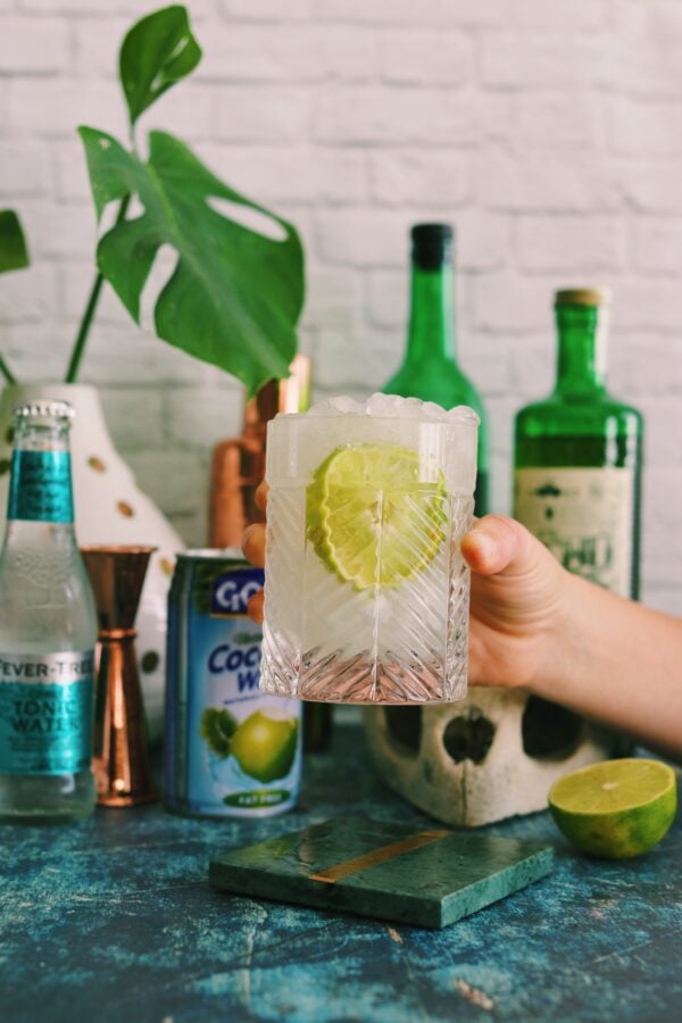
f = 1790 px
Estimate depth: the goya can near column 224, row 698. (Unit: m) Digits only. 0.839
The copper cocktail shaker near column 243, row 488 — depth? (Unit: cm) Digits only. 103.0
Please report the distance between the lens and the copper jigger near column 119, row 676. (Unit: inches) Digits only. 34.8
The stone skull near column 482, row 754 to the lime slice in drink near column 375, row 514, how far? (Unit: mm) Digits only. 187
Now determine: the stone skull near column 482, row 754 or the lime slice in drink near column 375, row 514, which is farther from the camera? stone skull
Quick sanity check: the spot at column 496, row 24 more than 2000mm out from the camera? Nope.
